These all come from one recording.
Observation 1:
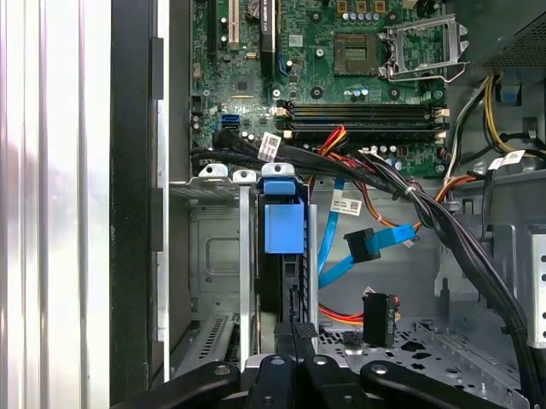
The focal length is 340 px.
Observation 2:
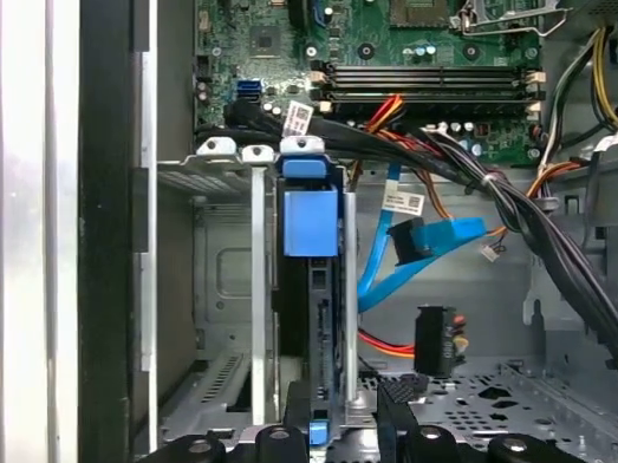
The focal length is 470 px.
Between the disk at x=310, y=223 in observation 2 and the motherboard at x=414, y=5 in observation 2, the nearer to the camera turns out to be the disk.
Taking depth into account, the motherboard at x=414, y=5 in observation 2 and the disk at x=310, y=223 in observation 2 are 22 cm apart.
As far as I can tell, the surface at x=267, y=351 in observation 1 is 18 cm from the camera.
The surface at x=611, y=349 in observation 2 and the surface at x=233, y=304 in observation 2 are 23 cm apart.
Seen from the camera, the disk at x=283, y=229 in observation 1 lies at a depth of 18 cm.
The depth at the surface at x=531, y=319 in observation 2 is 29 cm.
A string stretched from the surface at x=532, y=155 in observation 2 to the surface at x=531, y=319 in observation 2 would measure 12 cm.
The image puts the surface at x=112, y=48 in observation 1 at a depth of 16 cm.
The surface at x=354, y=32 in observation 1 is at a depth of 33 cm.
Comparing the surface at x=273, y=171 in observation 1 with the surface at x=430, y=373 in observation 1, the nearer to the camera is the surface at x=273, y=171 in observation 1.
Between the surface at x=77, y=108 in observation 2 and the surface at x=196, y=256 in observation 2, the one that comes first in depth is the surface at x=77, y=108 in observation 2.
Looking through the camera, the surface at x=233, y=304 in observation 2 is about 34 cm away.
